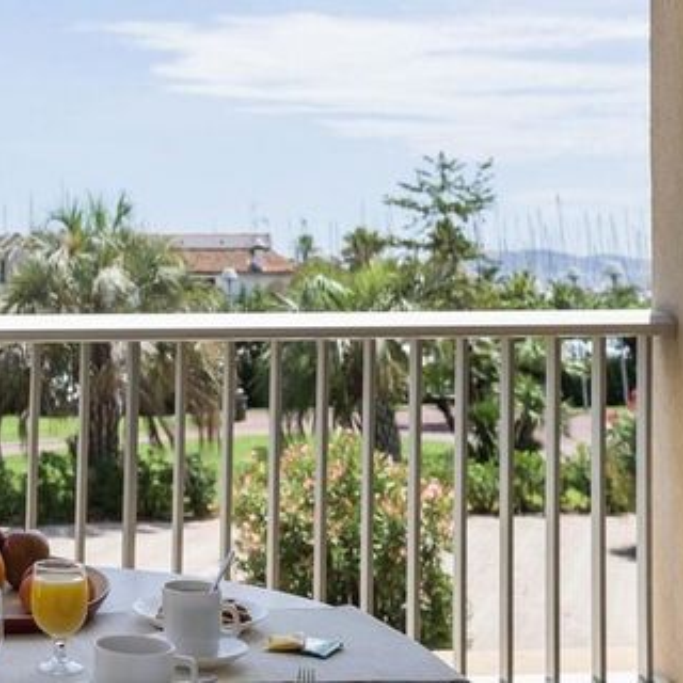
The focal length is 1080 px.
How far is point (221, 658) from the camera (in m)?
1.222
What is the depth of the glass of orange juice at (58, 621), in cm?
118.8
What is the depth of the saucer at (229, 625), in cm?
135.9
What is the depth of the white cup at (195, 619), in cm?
121.2
